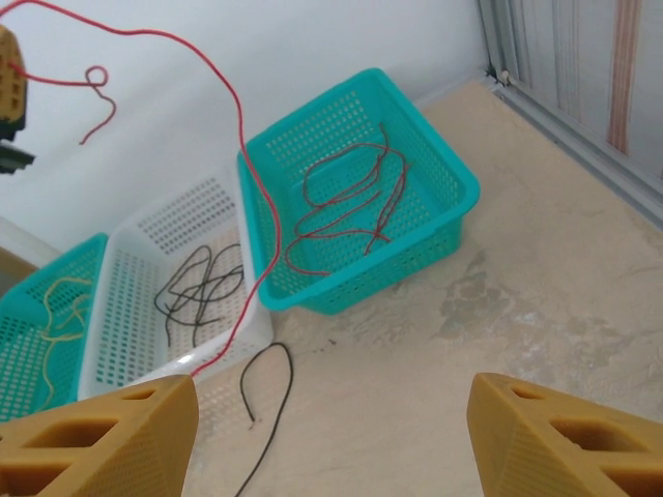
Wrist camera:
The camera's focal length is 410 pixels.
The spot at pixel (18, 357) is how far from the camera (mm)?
714 millimetres
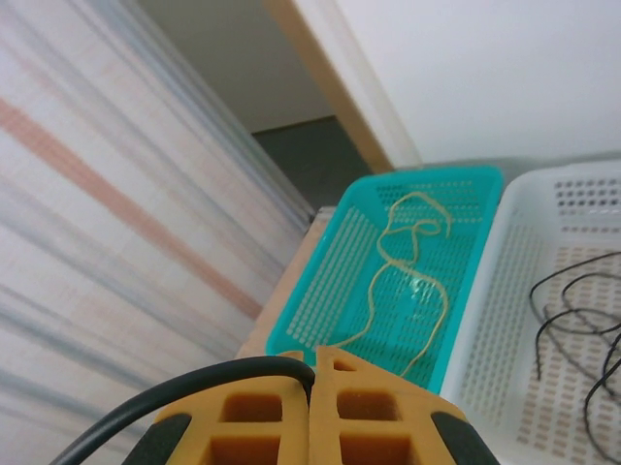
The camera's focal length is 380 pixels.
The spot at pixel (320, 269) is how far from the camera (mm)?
620 millimetres
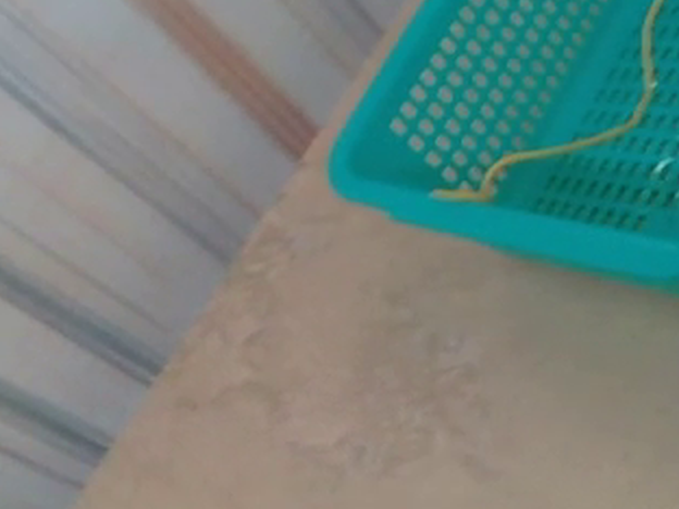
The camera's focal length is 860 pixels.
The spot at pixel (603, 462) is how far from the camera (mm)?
373 millimetres
